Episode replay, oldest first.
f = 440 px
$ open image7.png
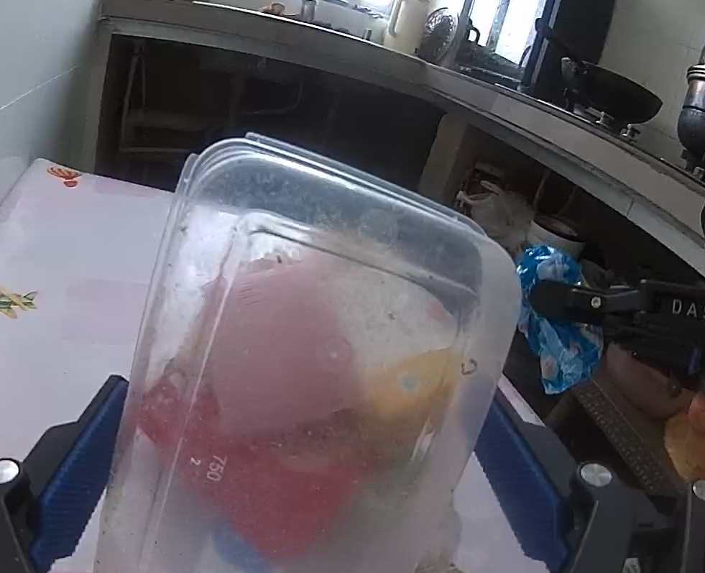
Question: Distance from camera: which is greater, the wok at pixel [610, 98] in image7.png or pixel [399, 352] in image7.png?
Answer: The wok at pixel [610, 98] in image7.png is the more distant one.

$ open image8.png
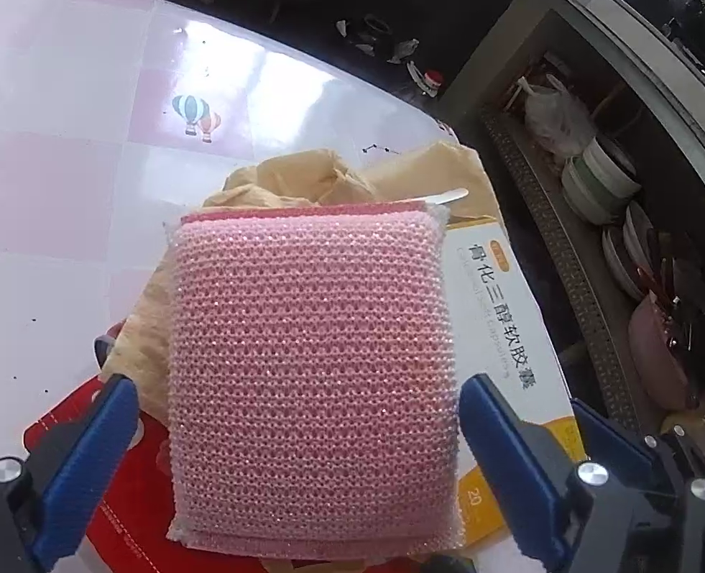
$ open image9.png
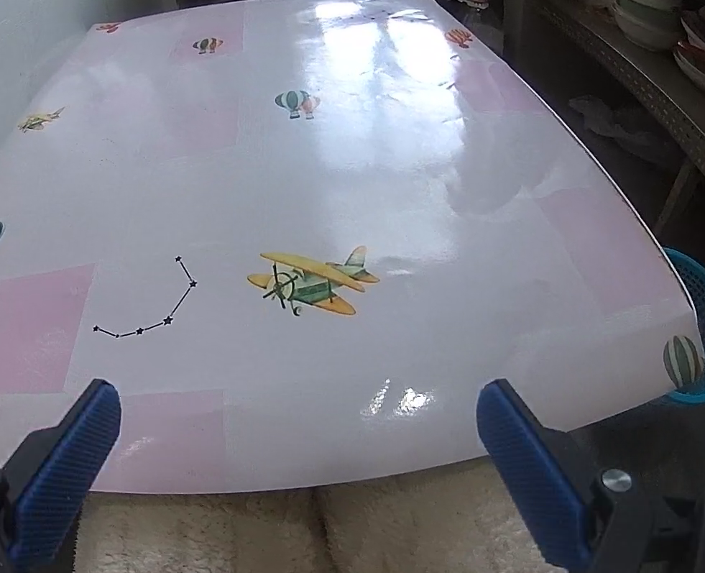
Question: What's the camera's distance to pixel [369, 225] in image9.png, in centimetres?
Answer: The depth is 25.7 centimetres.

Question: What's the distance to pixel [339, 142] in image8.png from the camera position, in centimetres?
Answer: It's roughly 36.5 centimetres from the lens.

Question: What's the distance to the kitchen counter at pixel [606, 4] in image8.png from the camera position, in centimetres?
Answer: Roughly 58.7 centimetres.

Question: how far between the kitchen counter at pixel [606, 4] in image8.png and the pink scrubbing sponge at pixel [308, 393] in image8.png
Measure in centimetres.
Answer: Estimated: 86.2 centimetres.

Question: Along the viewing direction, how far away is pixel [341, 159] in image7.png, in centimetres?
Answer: That's 153.7 centimetres.

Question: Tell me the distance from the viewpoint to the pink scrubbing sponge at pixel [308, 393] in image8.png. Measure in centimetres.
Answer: The depth is 11.2 centimetres.

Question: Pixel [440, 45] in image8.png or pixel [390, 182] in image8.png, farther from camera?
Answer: Pixel [440, 45] in image8.png, I'd say.

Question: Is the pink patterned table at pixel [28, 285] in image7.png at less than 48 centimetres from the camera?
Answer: yep

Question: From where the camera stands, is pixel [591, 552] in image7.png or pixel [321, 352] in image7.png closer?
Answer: Pixel [591, 552] in image7.png, I think.

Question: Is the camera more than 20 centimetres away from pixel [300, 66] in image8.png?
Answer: yep

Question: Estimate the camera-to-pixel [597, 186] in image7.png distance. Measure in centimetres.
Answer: Close to 71.5 centimetres.

